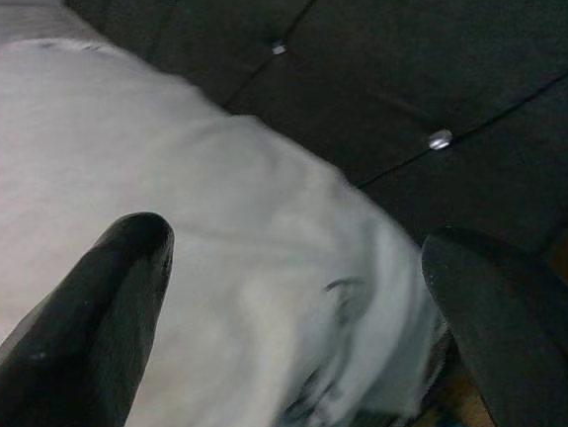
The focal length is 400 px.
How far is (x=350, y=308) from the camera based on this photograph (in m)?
0.24

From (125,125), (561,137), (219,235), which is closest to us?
(219,235)

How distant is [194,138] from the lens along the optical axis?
0.32 m

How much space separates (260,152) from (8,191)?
182 millimetres

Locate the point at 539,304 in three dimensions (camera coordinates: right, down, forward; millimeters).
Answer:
(41, 15, 66)

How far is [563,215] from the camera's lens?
36.7cm

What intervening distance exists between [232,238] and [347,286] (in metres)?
0.08

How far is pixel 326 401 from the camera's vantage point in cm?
22.5

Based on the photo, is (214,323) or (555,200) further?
(555,200)

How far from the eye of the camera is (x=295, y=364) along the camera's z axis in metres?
0.21

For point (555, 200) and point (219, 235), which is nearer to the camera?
point (219, 235)

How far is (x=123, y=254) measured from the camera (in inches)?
3.04

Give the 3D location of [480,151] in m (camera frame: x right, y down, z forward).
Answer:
(0.193, -0.060, 0.399)

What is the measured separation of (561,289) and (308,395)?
6.88 inches

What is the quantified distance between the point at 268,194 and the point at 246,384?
0.13 meters

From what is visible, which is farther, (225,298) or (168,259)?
(225,298)

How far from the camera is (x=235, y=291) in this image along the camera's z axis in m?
0.22

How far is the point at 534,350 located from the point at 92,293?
7.2 cm

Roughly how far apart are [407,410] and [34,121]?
385mm

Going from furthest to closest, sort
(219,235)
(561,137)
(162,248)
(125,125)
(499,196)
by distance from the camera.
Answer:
1. (499,196)
2. (561,137)
3. (125,125)
4. (219,235)
5. (162,248)

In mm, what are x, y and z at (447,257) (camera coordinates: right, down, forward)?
(38, 10, 94)

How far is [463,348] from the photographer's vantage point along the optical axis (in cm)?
8.9

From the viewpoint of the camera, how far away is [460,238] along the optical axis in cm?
9.2
